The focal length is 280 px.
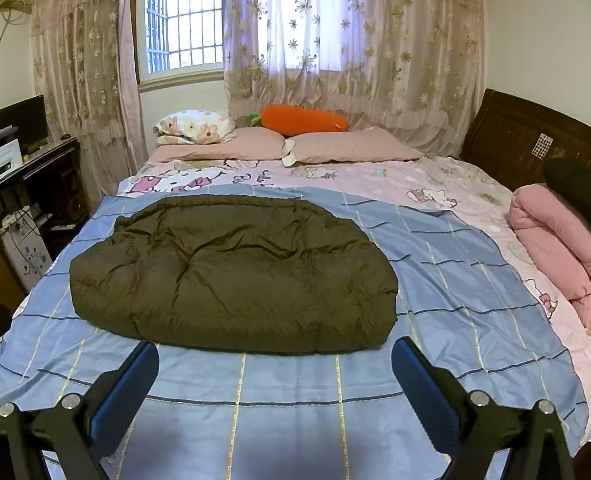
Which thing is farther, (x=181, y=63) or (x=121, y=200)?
(x=181, y=63)

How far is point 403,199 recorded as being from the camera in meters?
0.946

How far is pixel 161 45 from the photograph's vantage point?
1320mm

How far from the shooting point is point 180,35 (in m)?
1.308

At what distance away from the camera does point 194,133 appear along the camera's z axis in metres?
1.185

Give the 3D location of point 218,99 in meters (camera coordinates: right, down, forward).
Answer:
(-0.439, -0.839, 1.448)

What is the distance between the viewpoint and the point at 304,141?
1281 millimetres

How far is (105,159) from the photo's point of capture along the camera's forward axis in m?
1.412

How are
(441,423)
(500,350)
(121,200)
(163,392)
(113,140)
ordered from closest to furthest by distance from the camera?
(441,423) < (163,392) < (500,350) < (121,200) < (113,140)

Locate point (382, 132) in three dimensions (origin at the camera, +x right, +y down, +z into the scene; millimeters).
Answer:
(508, -628, 1475)

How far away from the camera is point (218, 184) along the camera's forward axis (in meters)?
0.993

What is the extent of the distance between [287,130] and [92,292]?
4.192 feet

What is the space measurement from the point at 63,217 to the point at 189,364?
69.98 inches

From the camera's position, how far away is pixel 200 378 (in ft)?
1.247

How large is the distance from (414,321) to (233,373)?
34.7 centimetres

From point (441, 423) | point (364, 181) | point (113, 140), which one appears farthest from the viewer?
point (113, 140)

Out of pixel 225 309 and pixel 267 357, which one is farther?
pixel 267 357

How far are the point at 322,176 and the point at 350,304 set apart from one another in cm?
77.2

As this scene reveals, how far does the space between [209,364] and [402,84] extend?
5.630ft

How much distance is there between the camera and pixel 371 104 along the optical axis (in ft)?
4.858

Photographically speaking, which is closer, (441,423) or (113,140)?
(441,423)

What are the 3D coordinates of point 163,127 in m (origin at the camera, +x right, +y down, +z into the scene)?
(-0.641, -0.572, 1.194)

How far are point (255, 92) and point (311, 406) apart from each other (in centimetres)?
152.4
